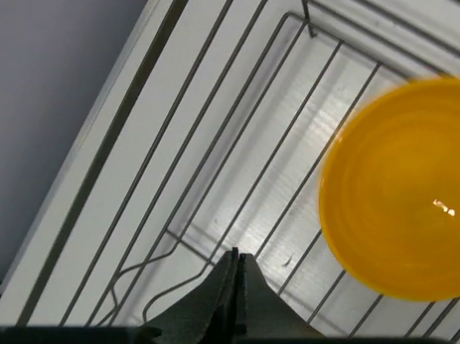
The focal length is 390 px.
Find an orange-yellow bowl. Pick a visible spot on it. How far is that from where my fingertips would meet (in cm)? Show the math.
Where the fingertips would meet: pixel (239, 259), depth ≈ 14.9 cm
Orange-yellow bowl: pixel (436, 180), depth ≈ 21.8 cm
Forward = object depth - fingertip depth = 21.8 - 14.9 = 6.9 cm
Right of the fingertips ≈ 10.8 cm
Down from the fingertips ≈ -3.6 cm
Straight-line distance = sqrt(forward^2 + right^2 + down^2) = sqrt(6.9^2 + 10.8^2 + (-3.6)^2) = 13.3 cm
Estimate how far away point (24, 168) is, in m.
0.38
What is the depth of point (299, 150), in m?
0.31
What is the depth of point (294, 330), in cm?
7.9
